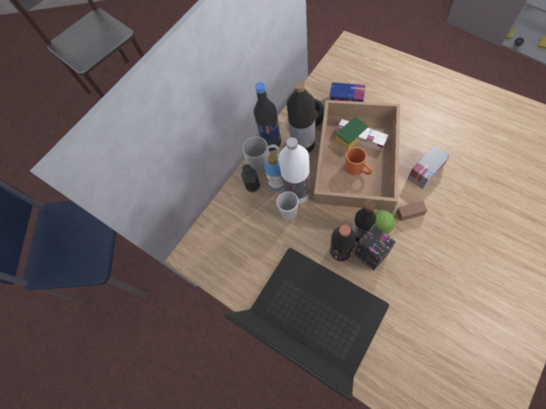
measured depth of the cup at x=288, y=204 - 4.0 ft
the bottle at x=364, y=219 depth value - 3.4 ft
farther from viewpoint the spot at pixel x=275, y=362 vs the spot at pixel x=368, y=193 - the spot at pixel x=275, y=362
camera-to-spot at pixel x=388, y=146 distance - 4.3 ft
Euclidean distance the bottle at x=364, y=219 to the cup at x=288, y=204 - 1.0 ft
further back: the spot at pixel x=295, y=369 or the spot at pixel x=269, y=170 - the spot at pixel x=295, y=369
measured depth of the spot at pixel x=286, y=345 - 3.1 ft
the spot at pixel x=520, y=330 z distance from camera - 3.4 ft
